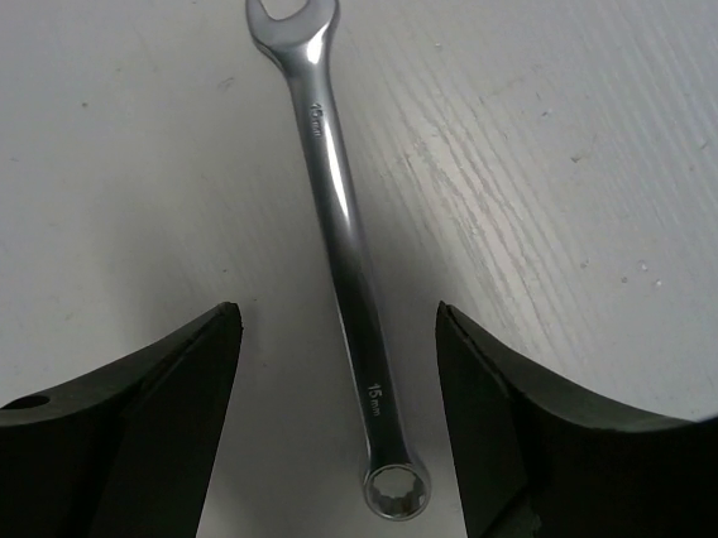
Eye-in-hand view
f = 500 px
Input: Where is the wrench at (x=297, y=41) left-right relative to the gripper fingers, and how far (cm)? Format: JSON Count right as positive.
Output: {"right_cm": -1.4}
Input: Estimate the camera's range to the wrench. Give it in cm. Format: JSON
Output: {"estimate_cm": 15.9}
